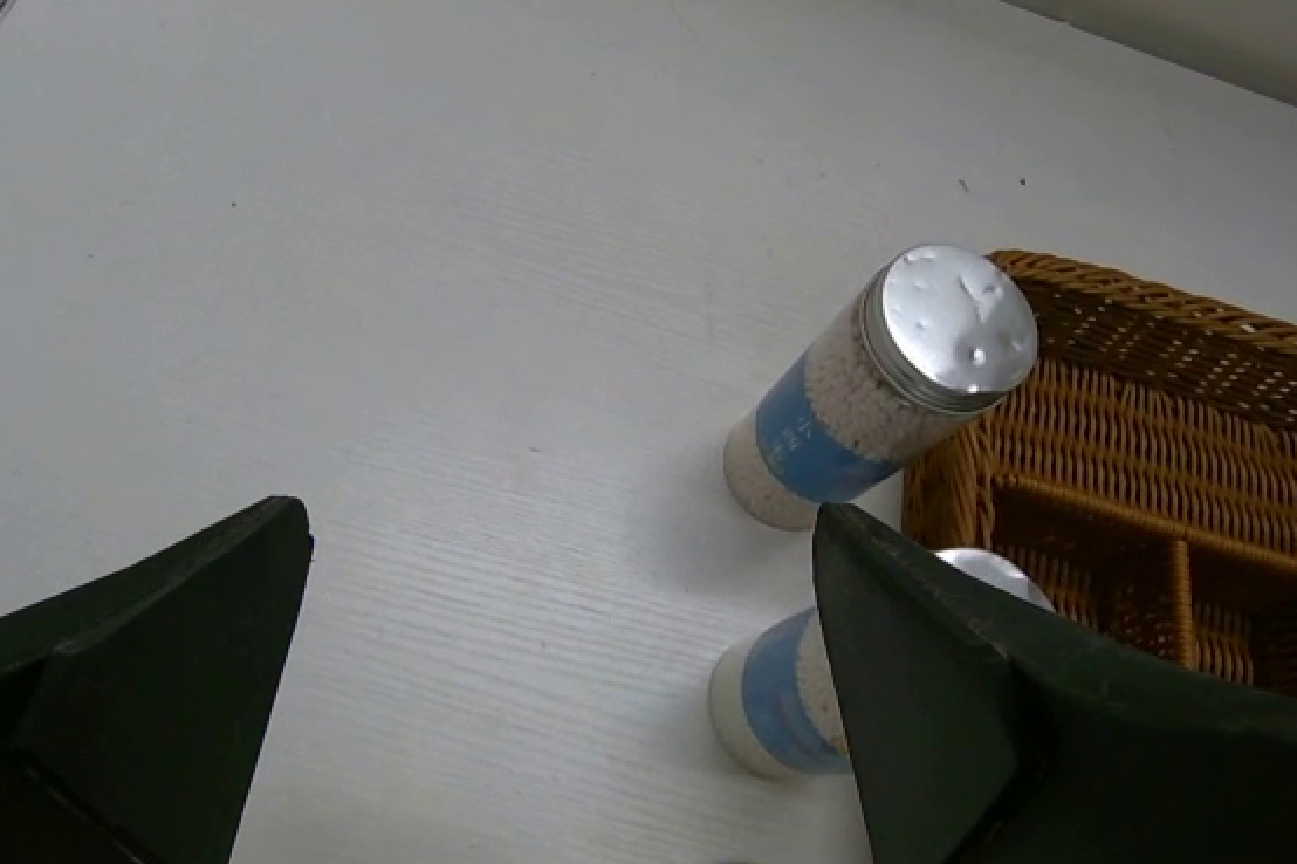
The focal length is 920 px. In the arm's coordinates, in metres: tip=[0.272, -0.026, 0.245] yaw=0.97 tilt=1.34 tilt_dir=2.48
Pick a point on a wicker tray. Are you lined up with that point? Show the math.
Wicker tray: pixel (1164, 474)
Spot straight below the gripper: (432, 718)
Gap right in the picture ≈ 0.359 m
Gap up in the picture ≈ 0.129 m
Picture right, in the arm's axes = (cos(yaw), sin(yaw)) = (cos(0.97), sin(0.97)) = (0.565, 0.825)
Picture up, in the arm's axes = (-sin(yaw), cos(yaw)) = (-0.825, 0.565)
Move = gap right × picture right + gap up × picture up = 0.359 × (0.565, 0.825) + 0.129 × (-0.825, 0.565) = (0.096, 0.369) m
Target = tip + move = (0.272, -0.026) + (0.096, 0.369) = (0.368, 0.343) m
Length of the move = √(0.096² + 0.369²) = 0.381 m
Lined up (within 0.02 m)? 0.381 ≥ 0.02, so no
